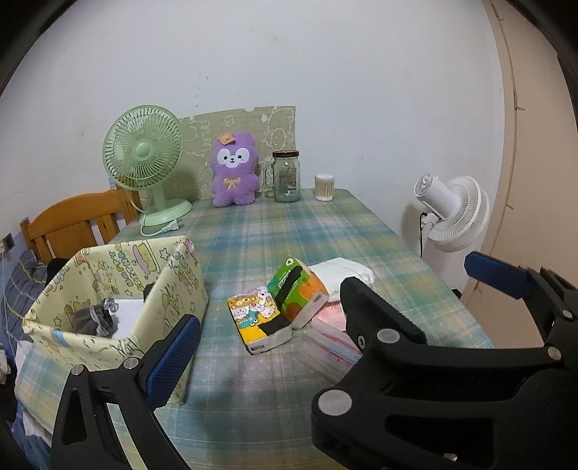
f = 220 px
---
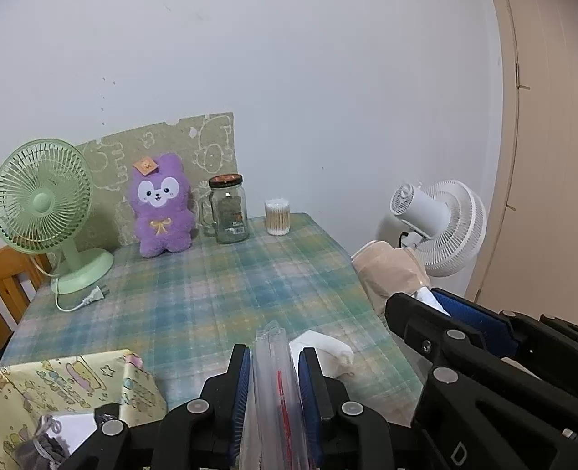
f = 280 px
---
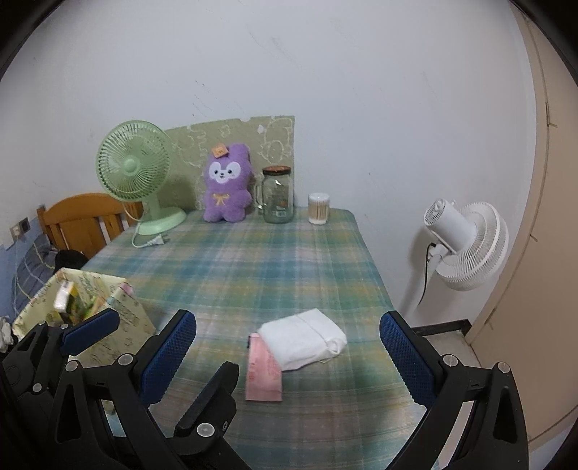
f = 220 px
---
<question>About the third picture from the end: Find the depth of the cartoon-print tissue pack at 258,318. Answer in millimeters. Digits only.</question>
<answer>225</answer>
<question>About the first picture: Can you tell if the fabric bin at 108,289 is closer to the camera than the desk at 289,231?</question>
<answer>yes</answer>
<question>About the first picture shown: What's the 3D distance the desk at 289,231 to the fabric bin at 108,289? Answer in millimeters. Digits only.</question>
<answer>350</answer>
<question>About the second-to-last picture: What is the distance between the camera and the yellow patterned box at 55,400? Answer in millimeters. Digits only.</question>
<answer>185</answer>
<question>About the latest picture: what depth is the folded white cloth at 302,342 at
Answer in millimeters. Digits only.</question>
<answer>235</answer>
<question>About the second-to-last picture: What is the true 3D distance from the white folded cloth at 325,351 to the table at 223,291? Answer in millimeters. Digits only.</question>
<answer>217</answer>
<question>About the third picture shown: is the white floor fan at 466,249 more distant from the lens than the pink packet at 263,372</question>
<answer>yes</answer>
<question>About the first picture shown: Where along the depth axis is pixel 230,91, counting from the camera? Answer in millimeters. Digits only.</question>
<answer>517</answer>
